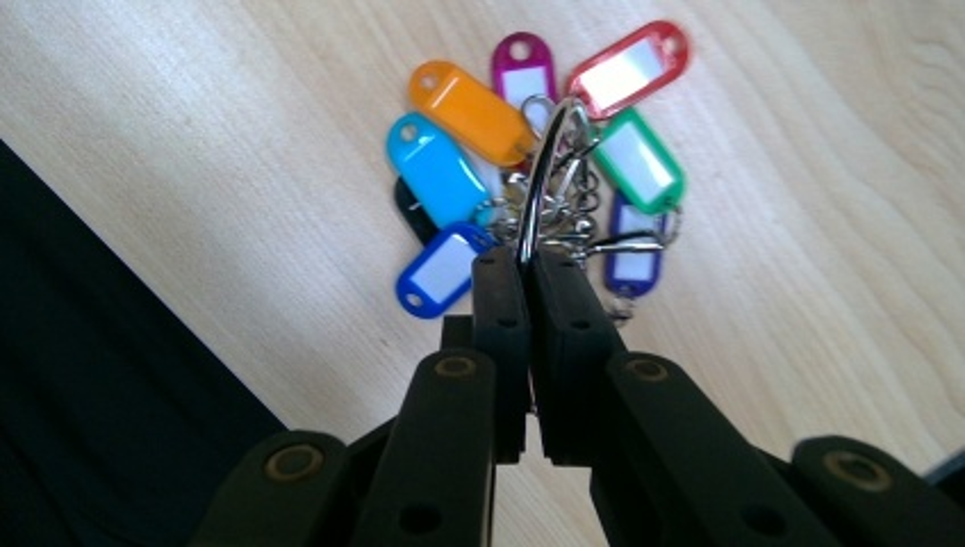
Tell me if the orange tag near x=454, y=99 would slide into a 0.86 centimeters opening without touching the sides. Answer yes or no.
No
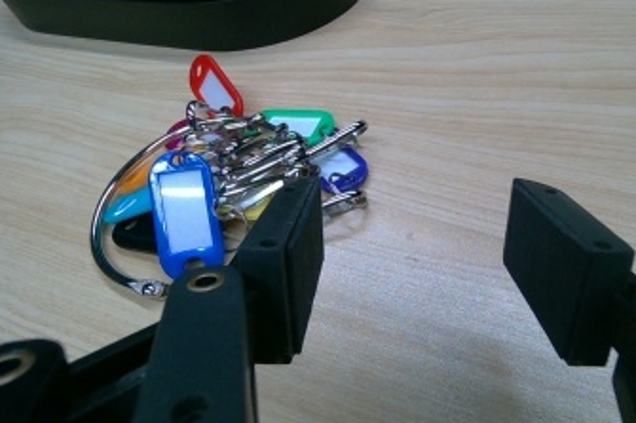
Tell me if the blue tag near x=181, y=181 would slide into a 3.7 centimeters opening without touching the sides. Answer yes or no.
Yes
